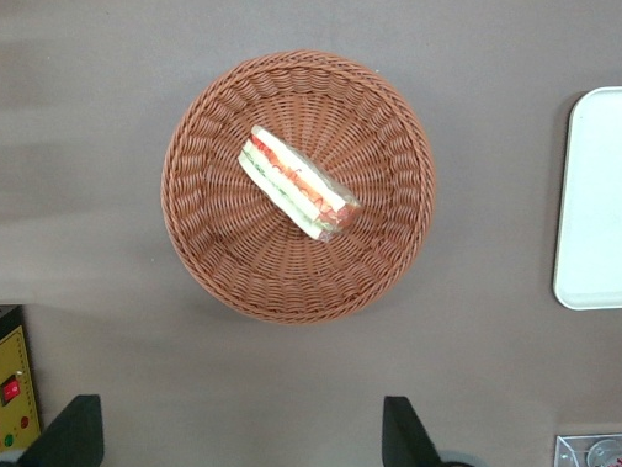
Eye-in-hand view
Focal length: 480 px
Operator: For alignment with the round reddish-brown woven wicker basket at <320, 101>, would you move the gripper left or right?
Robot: right
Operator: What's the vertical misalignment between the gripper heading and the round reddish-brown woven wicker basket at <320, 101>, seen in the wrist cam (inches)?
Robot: up by 6.0 inches
